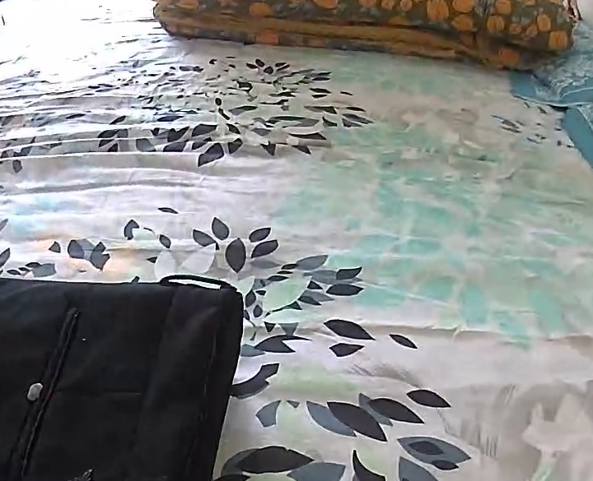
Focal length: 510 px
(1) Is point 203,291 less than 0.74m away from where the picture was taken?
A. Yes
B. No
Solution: A. Yes
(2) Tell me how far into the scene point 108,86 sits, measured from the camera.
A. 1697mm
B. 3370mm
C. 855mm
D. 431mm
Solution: C. 855mm
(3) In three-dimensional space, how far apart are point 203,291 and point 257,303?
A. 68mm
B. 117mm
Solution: B. 117mm
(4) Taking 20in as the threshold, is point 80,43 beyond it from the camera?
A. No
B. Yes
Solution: B. Yes
